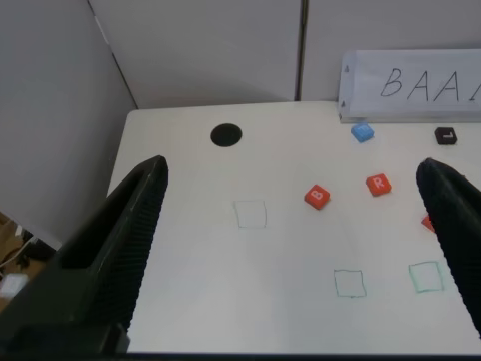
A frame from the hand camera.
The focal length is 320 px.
Could a parallel gripper set to 7 cm close around the green drawn square at pixel (429, 266)? Reply YES or NO.
YES
Estimate the distance between the camera and the green drawn square at pixel (429, 266). Give it in centimeters.
about 46.8 cm
